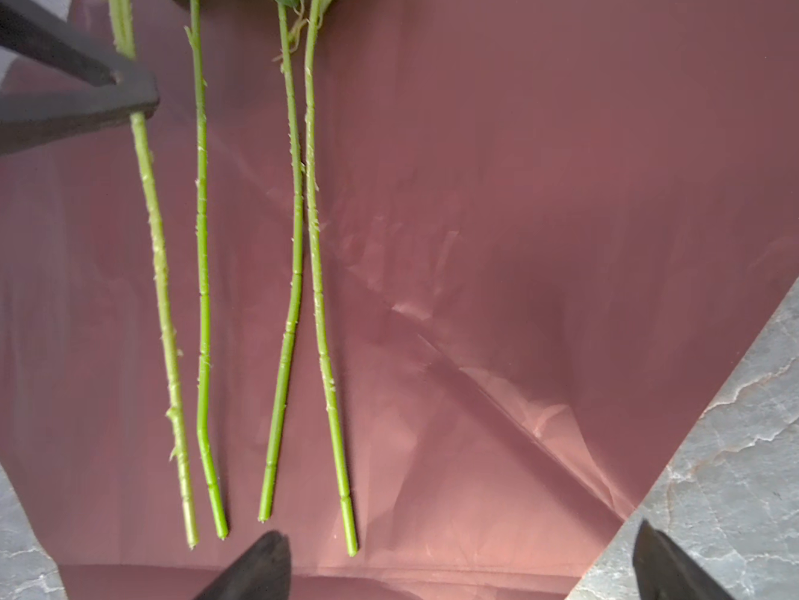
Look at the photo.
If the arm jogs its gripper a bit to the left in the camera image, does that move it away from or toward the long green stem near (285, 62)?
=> Toward
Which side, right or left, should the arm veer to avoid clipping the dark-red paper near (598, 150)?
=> Left
